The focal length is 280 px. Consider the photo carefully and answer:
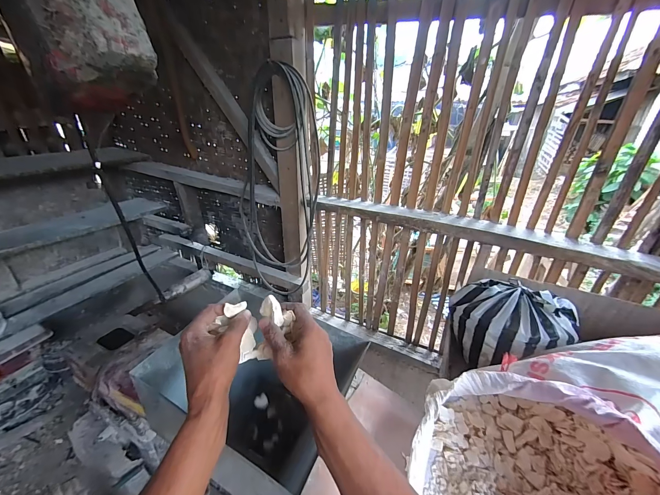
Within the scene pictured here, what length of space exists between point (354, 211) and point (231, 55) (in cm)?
71.2

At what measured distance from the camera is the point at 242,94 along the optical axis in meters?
1.06

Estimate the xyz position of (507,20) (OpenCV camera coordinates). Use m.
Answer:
(0.430, -0.552, 0.683)

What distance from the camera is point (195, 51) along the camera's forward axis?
102.3 cm

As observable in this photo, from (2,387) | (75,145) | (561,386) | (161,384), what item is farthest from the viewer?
(75,145)

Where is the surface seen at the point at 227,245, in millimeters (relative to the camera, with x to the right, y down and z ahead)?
(-554, -9, 1515)

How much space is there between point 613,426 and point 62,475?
1.90 m

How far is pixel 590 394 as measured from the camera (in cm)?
45.0

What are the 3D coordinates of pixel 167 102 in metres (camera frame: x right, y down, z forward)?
(-0.714, -0.636, 1.232)

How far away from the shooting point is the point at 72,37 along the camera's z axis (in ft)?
1.35

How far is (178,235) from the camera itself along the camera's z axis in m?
1.55

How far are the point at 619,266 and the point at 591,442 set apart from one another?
47.4cm

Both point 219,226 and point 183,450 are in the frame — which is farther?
point 219,226

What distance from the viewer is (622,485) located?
431 millimetres

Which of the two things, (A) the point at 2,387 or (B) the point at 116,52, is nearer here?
(B) the point at 116,52

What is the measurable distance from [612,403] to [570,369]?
0.07 m

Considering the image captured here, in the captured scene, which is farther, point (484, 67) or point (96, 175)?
point (96, 175)

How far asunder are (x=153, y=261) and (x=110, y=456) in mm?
1046

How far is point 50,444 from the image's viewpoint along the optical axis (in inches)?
50.80

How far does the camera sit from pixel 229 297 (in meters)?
0.55

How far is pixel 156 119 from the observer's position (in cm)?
132.4

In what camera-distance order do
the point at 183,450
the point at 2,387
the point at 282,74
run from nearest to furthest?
the point at 183,450, the point at 282,74, the point at 2,387

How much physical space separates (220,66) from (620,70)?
1.18m
